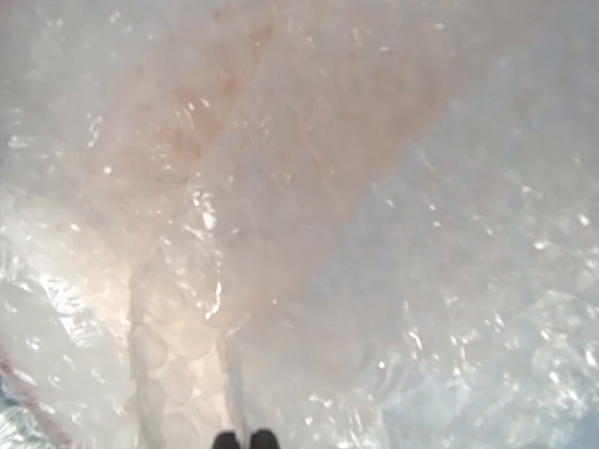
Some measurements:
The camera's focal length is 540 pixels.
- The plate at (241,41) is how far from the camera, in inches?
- Its depth is about 5.5 inches.
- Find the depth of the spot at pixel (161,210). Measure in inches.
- It's roughly 6.0 inches from the lens.
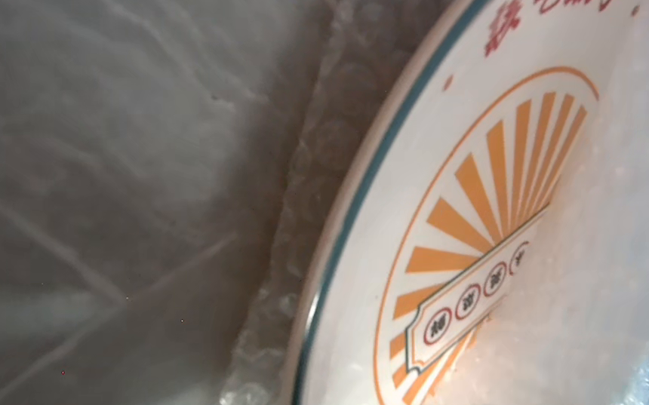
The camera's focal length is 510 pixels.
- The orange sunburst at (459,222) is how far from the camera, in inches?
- Its depth is about 5.0 inches.
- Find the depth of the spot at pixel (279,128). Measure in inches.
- It's roughly 3.5 inches from the lens.
